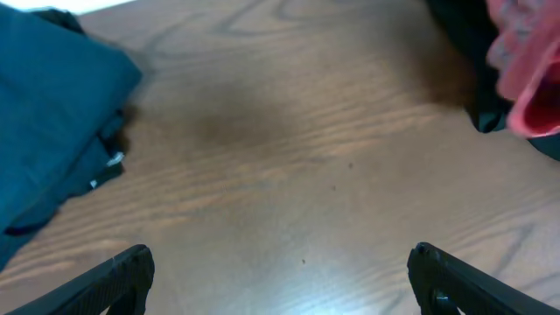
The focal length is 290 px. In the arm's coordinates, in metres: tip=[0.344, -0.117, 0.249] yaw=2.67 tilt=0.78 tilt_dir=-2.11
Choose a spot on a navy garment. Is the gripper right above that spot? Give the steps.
Navy garment: pixel (71, 78)
Where the gripper would land: (264, 254)
Gap right in the picture ≈ -0.208 m
Gap up in the picture ≈ 0.172 m
Picture right, in the arm's axes = (cos(yaw), sin(yaw)) = (cos(2.67), sin(2.67)) = (-0.891, 0.454)
Picture up, in the arm's axes = (-sin(yaw), cos(yaw)) = (-0.454, -0.891)
Move = gap right × picture right + gap up × picture up = -0.208 × (-0.891, 0.454) + 0.172 × (-0.454, -0.891) = (0.107, -0.248) m
Target = tip + move = (0.344, -0.117) + (0.107, -0.248) = (0.451, -0.365) m
Distance to move = √(0.107² + (-0.248)²) = 0.270 m
Lined up (within 0.02 m)? 0.270 ≥ 0.02, so no
